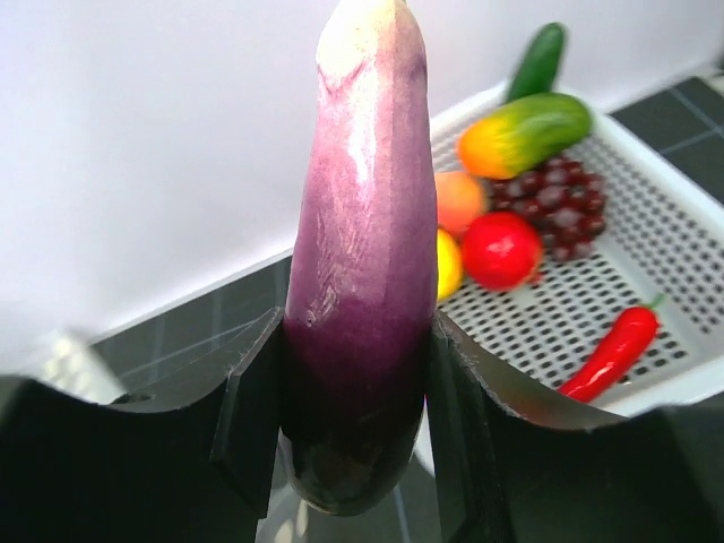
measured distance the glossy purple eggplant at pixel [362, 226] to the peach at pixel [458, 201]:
35.4 centimetres
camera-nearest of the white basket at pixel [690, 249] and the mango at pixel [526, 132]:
The white basket
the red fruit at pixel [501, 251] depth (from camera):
39.9 centimetres
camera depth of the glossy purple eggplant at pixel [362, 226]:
10.7 centimetres
